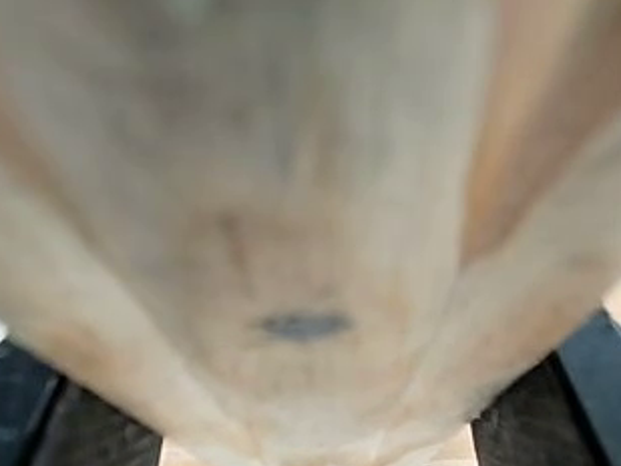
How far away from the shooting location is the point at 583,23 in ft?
0.144

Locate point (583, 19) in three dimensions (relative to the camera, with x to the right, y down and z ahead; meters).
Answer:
(0.020, -0.015, 0.044)

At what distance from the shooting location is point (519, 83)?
0.152 feet

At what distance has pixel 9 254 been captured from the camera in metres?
0.053

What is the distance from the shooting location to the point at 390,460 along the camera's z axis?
0.088 m

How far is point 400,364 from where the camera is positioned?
0.065 metres

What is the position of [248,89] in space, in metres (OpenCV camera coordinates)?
(-0.005, -0.011, 0.044)

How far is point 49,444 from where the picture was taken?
61mm

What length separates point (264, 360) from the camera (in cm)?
6.3

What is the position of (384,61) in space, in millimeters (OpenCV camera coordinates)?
(5, -12, 43)

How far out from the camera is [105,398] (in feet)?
0.226

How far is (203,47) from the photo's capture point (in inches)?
1.66
